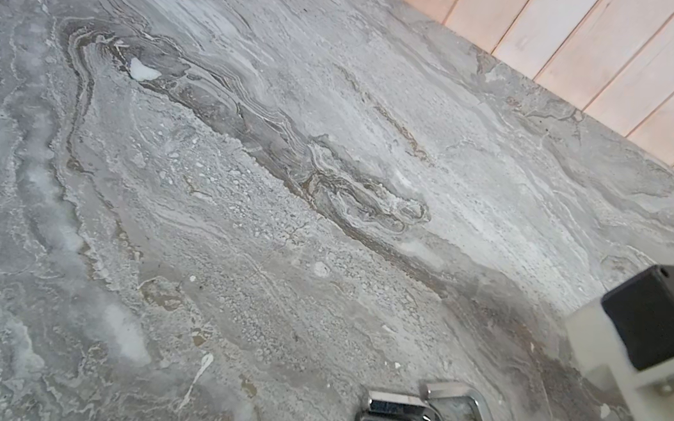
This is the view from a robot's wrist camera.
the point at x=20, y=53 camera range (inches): 11
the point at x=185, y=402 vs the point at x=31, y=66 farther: point at x=31, y=66
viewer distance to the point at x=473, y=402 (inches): 10
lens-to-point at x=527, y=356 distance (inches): 11
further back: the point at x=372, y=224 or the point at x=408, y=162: point at x=408, y=162
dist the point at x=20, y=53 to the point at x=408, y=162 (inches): 11
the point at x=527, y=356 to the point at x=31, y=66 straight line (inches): 15
